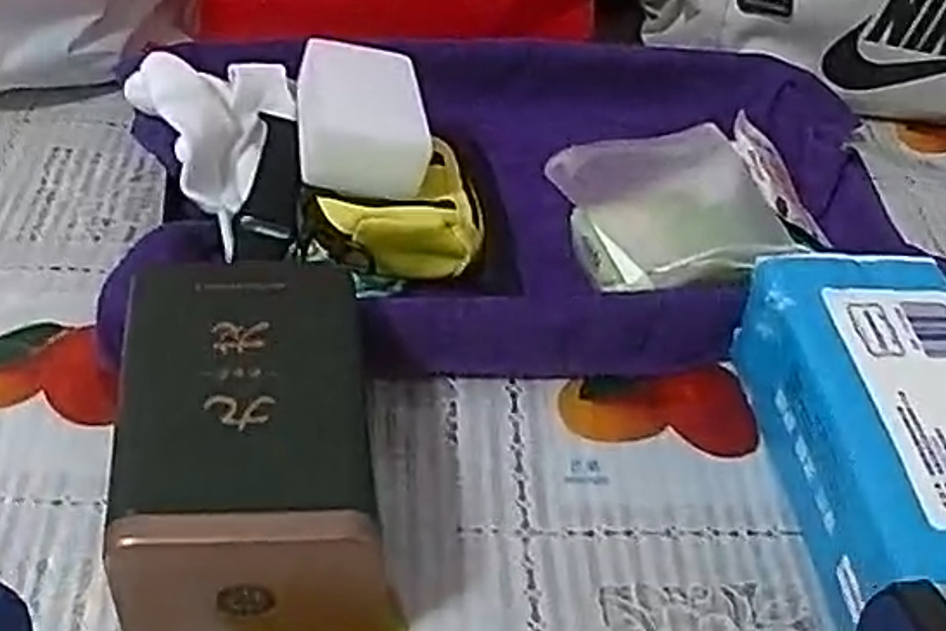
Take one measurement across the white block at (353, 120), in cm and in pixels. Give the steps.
Real size ≈ 5.4 cm
Opposite edges: (298, 120), (426, 120)
Size in pixels = 426 − 298 = 128 px
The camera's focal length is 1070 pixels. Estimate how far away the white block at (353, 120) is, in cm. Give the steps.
Depth = focal length × real size / size in pixels = 1070 × 5.4 / 128 = 45.1 cm
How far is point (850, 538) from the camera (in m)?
0.332
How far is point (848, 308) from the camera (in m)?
0.386
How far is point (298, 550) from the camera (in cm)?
29.0
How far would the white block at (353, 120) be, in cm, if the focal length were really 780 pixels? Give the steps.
Depth = focal length × real size / size in pixels = 780 × 5.4 / 128 = 32.9 cm
